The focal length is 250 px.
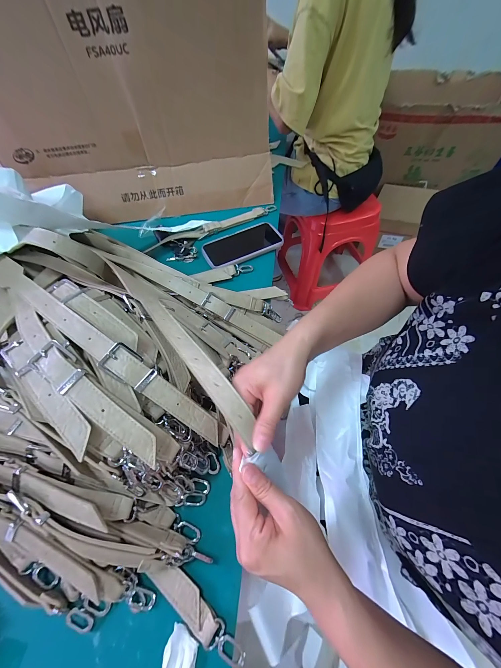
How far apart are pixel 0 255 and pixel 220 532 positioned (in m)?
0.52

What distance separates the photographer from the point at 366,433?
365 millimetres

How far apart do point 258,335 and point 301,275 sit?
0.94 m

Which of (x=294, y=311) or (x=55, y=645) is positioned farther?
(x=294, y=311)

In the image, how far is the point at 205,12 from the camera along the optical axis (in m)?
0.52

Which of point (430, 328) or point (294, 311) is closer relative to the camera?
point (430, 328)

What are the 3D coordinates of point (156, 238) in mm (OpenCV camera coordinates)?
(-222, -225, 580)

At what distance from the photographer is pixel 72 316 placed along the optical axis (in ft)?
0.90

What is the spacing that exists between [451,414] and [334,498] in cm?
22.2

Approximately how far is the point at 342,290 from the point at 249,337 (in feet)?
0.56

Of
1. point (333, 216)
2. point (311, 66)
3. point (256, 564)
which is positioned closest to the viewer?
point (256, 564)

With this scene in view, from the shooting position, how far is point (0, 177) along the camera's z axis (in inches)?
15.71

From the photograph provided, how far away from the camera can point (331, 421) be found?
376mm

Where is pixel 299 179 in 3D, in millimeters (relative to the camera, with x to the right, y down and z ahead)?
(175, -549, 875)

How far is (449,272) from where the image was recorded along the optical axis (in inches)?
9.05

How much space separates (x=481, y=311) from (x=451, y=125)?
1.26 metres

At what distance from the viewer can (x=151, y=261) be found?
1.462 ft

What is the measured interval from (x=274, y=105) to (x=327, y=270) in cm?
92.1

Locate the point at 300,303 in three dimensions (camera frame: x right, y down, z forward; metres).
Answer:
(0.268, -0.164, 1.319)

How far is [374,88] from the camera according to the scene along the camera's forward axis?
28.37 inches

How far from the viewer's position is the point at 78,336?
263 millimetres

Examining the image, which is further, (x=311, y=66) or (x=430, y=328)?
(x=311, y=66)

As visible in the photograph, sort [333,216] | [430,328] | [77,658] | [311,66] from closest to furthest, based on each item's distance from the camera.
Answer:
[430,328], [77,658], [311,66], [333,216]
